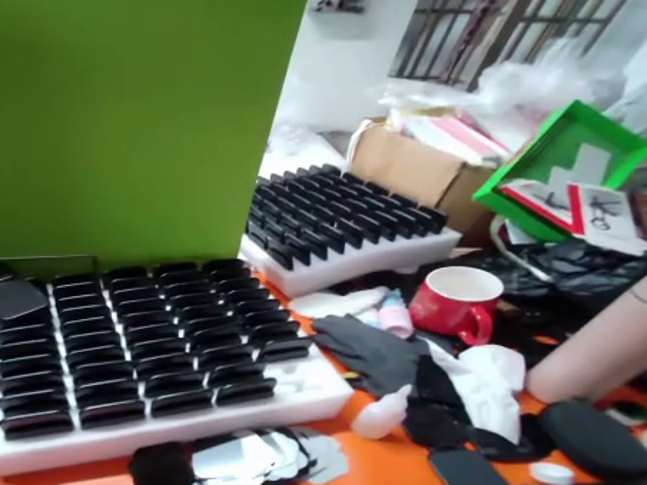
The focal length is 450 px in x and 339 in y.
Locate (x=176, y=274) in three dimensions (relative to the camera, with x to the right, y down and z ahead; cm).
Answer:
(-18.2, 5.0, 54.8)

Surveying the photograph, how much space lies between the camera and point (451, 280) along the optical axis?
65.2 centimetres

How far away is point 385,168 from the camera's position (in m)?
0.937

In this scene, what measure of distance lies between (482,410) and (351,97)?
95.3 centimetres

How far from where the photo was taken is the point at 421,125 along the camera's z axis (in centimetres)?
89.9

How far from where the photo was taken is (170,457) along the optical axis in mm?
362

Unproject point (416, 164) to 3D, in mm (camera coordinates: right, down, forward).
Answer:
(129, -159, 874)

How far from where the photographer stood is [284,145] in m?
0.967

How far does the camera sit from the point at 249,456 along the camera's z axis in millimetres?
384

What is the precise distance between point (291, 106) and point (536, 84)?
0.424m

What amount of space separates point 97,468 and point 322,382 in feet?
0.832

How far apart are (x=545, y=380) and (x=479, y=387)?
0.251 ft

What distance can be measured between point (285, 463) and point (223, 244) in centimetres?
35.8

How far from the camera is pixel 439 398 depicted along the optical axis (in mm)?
551

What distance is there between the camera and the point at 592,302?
762 millimetres

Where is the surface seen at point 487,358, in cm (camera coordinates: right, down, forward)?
(17.6, 18.2, 59.3)

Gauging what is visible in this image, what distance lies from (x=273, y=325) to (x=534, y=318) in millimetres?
395

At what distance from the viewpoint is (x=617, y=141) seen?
0.886 m
